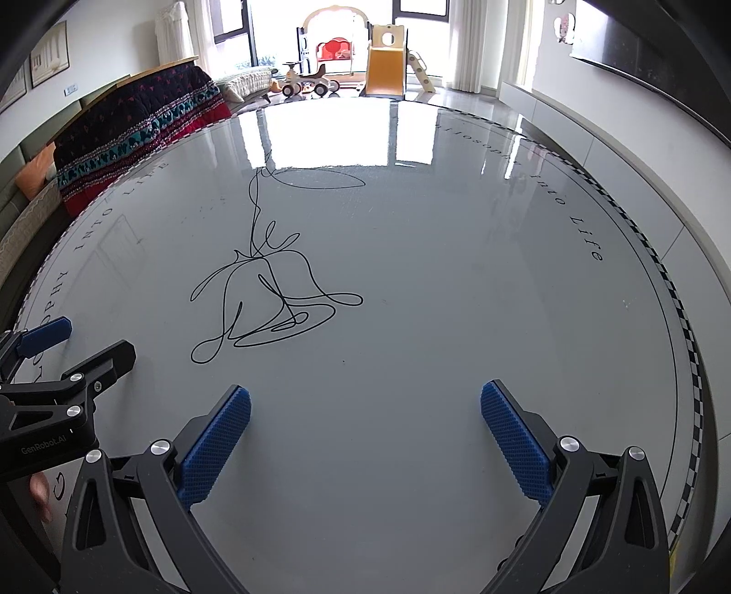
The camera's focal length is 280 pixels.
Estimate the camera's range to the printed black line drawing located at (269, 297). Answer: Looks like 0.145 meters.
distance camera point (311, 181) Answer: It's roughly 0.217 meters from the lens.
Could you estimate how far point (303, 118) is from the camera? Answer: Roughly 0.343 meters from the viewpoint.
